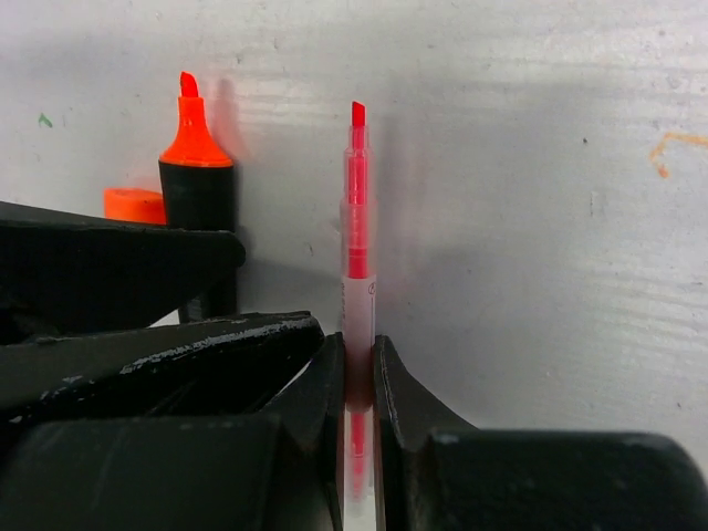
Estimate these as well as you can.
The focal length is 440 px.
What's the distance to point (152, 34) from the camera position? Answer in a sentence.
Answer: It's roughly 150mm from the lens.
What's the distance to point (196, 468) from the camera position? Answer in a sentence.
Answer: It's roughly 32mm from the lens.
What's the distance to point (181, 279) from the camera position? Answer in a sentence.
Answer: It's roughly 139mm from the lens.
